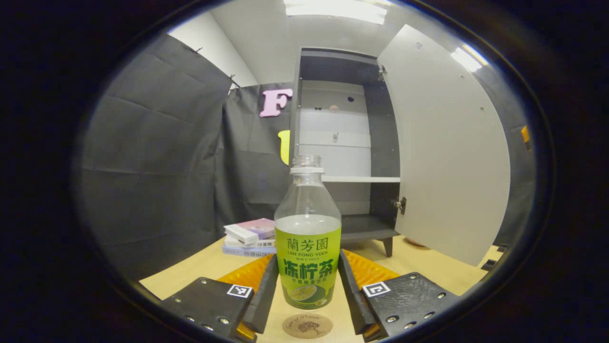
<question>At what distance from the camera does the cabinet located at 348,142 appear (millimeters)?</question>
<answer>719</answer>
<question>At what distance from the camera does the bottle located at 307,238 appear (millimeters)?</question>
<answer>96</answer>
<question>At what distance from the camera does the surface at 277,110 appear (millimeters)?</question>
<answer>1156</answer>
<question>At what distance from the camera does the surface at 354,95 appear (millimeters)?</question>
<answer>746</answer>
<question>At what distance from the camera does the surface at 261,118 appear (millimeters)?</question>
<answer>1126</answer>
